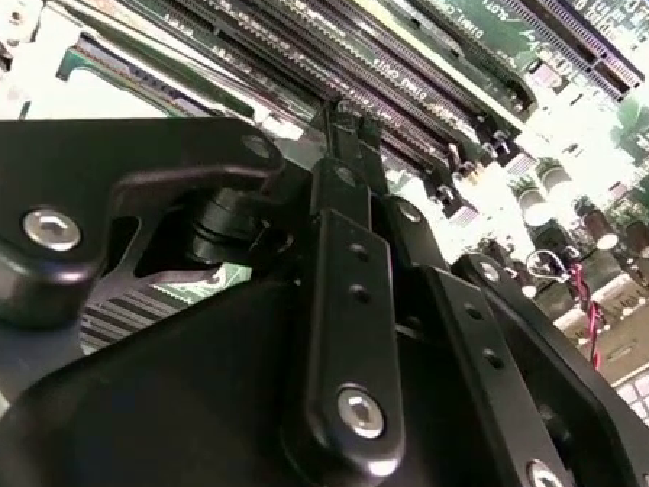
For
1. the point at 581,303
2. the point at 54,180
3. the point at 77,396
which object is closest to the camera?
the point at 77,396

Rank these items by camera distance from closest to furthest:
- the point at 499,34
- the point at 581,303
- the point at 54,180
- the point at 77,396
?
the point at 77,396
the point at 54,180
the point at 499,34
the point at 581,303

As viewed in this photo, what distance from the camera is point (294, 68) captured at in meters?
0.150

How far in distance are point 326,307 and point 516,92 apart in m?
0.094

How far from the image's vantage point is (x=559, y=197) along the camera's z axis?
0.172 metres

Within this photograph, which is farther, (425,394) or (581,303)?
(581,303)

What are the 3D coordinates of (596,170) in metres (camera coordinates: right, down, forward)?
(0.081, -0.022, 0.176)

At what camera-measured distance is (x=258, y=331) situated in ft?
0.274

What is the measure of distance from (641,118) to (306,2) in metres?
0.099

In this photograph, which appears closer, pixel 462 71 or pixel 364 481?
pixel 364 481

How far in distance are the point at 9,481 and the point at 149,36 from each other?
0.117 m

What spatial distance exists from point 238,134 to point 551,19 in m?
0.080

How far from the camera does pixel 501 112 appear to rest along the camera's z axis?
150mm

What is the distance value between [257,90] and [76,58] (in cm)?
4.6

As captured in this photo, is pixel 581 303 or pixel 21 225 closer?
pixel 21 225

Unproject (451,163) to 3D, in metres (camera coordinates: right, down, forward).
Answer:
(0.035, -0.022, 0.162)

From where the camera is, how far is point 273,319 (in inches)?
3.43

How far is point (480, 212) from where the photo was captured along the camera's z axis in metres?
0.162

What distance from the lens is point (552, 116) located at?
0.539ft

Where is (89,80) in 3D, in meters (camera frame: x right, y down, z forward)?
(-0.059, -0.041, 0.143)

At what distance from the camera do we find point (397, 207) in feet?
0.441

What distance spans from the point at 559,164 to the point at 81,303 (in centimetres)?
14.5

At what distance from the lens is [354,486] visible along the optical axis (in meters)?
0.066
